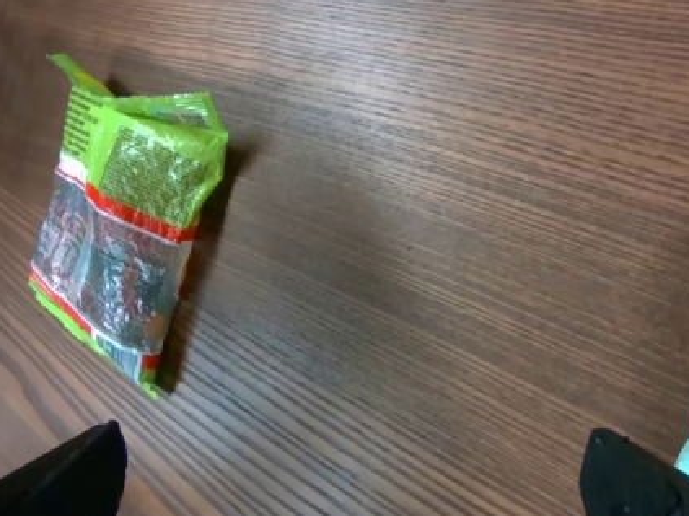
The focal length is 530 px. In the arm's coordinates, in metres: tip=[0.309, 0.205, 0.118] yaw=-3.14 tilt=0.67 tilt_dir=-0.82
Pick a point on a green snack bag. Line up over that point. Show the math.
Green snack bag: at (139, 171)
Going straight down, the gripper lands at: (509, 361)
Error right in the image ≈ -0.189 m
Error up in the image ≈ 0.089 m
Image right, in the arm's axes = (cos(yaw), sin(yaw)) = (cos(-3.14), sin(-3.14)) = (-1.000, -0.002)
Image up, in the arm's axes = (-sin(yaw), cos(yaw)) = (0.002, -1.000)
Move = error right × image right + error up × image up = -0.189 × (-1.000, -0.002) + 0.089 × (0.002, -1.000) = (0.189, -0.089) m
Target = tip + move = (0.309, 0.205) + (0.189, -0.089) = (0.498, 0.116) m
Distance to move = √(0.189² + (-0.089)²) = 0.209 m
Lined up to begin with (within 0.02 m)? 0.209 ≥ 0.02, so no
